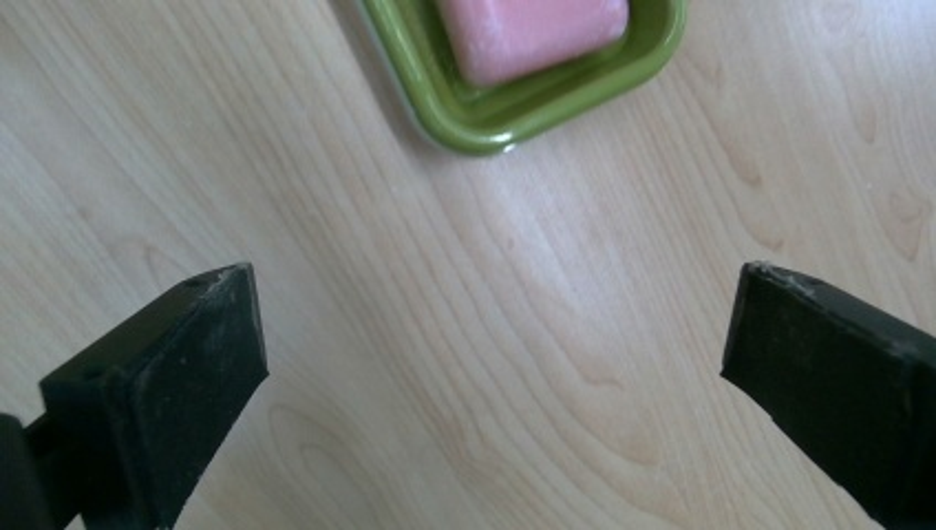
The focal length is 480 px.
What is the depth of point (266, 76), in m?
0.16
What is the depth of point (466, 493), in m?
0.21
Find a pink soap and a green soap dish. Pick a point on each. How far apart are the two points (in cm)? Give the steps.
Pink soap: pixel (515, 36), depth ≈ 13.3 cm
Green soap dish: pixel (480, 120), depth ≈ 14.5 cm
Difference in the image plane ≈ 2.2 cm
Depth difference = 14.5 - 13.3 = 1.2 cm
Distance = √(difference in the image plane² + depth difference²) = √(2.2² + 1.2²) = 2.5 cm
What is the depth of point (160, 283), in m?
0.17
